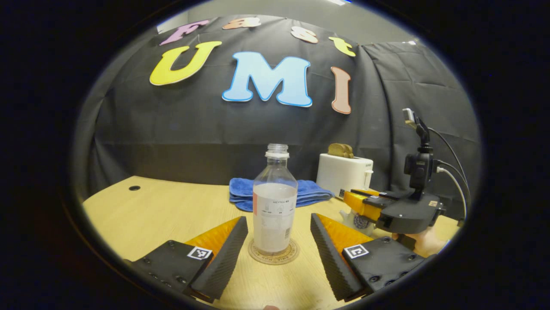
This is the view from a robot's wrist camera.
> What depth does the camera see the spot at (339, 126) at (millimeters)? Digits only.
631
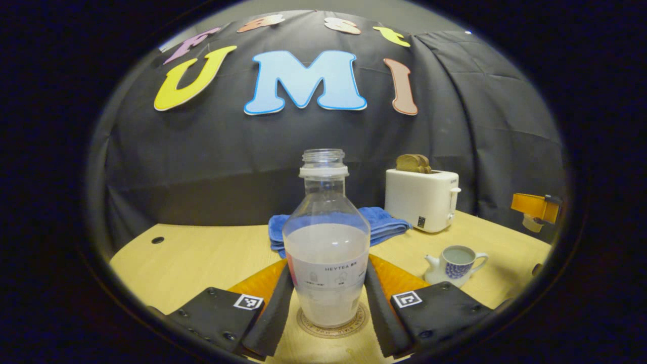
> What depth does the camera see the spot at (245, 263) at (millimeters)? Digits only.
275
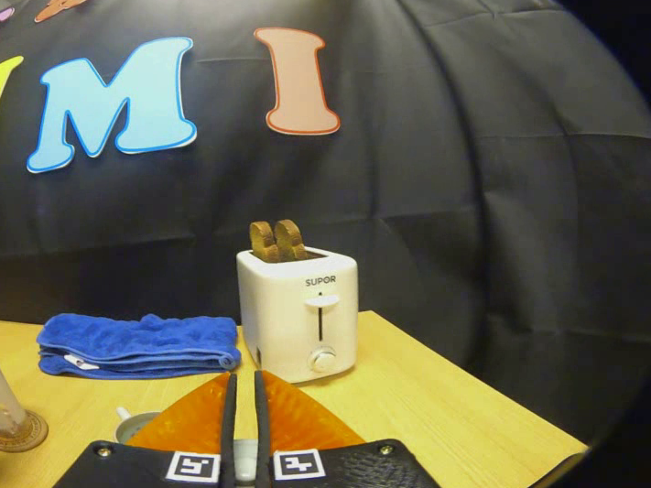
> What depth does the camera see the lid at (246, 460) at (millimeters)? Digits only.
66
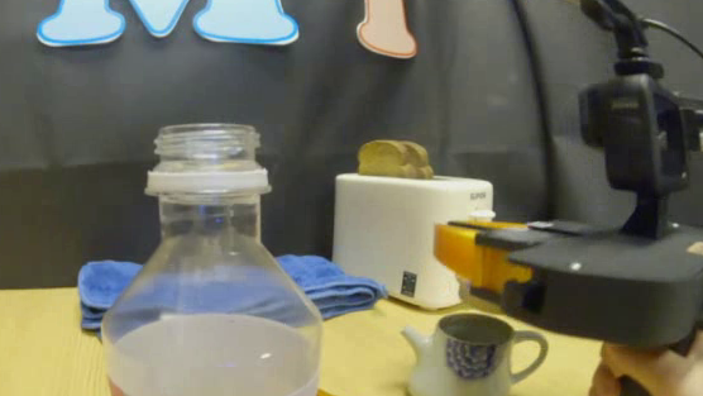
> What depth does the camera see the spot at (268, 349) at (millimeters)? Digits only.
88
